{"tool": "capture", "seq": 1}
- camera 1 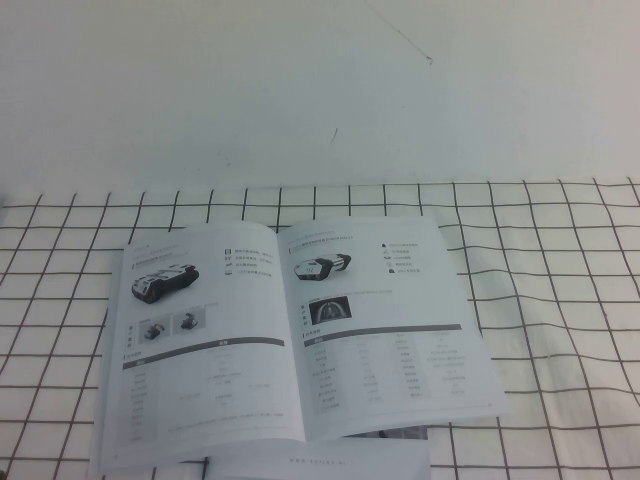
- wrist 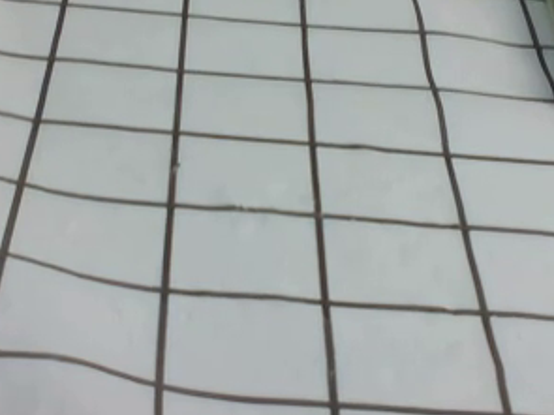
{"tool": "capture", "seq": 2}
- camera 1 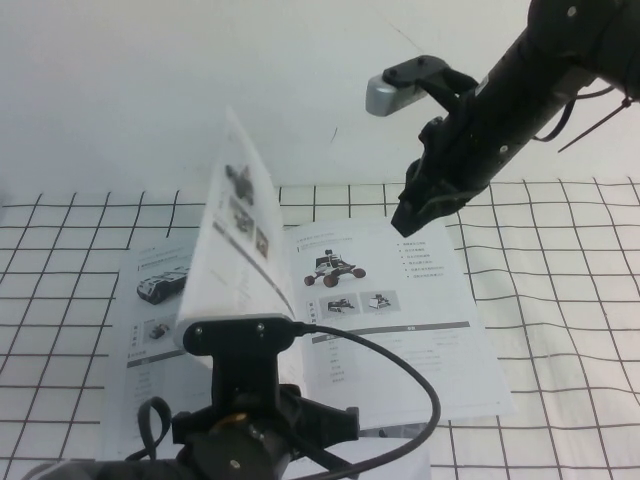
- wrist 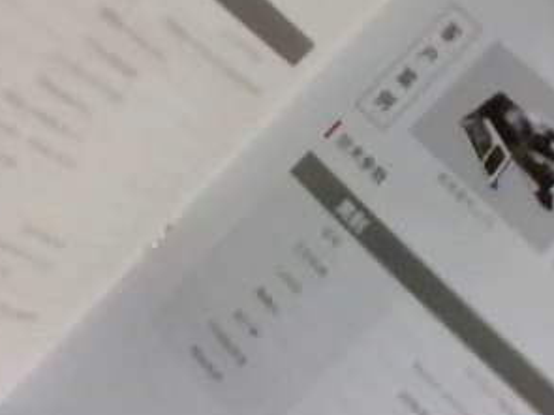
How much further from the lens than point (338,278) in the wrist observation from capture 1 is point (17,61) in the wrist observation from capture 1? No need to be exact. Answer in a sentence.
Along the depth axis, point (17,61) in the wrist observation from capture 1 lies beyond point (338,278) in the wrist observation from capture 1 by 63 millimeters.
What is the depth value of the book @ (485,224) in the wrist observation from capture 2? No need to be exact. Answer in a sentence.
Relative to the camera, the book @ (485,224) in the wrist observation from capture 2 sits at a depth of 284 millimeters.
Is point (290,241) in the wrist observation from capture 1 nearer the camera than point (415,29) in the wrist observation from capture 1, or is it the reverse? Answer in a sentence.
Depth-wise, of point (290,241) in the wrist observation from capture 1 and point (415,29) in the wrist observation from capture 1, the nearer is point (290,241) in the wrist observation from capture 1.
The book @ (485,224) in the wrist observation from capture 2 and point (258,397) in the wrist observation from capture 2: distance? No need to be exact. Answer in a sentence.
Point (258,397) in the wrist observation from capture 2 lies at a distance from the book @ (485,224) in the wrist observation from capture 2 of about 73 millimeters.
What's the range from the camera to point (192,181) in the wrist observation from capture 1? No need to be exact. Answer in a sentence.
The camera sees point (192,181) in the wrist observation from capture 1 at a depth of 372 millimeters.
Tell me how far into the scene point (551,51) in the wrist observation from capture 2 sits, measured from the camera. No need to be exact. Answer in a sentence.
Looking through the camera, point (551,51) in the wrist observation from capture 2 is about 285 millimeters away.
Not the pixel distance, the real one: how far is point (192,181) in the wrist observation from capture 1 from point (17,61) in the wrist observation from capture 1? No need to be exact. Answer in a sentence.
A string stretched from point (192,181) in the wrist observation from capture 1 to point (17,61) in the wrist observation from capture 1 would measure 88 millimeters.
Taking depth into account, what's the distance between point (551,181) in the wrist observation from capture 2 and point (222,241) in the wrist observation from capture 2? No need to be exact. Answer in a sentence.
The estimated distance from point (222,241) in the wrist observation from capture 2 to point (551,181) in the wrist observation from capture 2 is 85 millimeters.
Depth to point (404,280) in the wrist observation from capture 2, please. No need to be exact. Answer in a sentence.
Point (404,280) in the wrist observation from capture 2 appears at a camera distance of 288 millimeters.
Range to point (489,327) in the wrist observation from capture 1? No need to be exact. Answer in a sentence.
The camera's distance to point (489,327) in the wrist observation from capture 1 comes out to 341 millimeters.
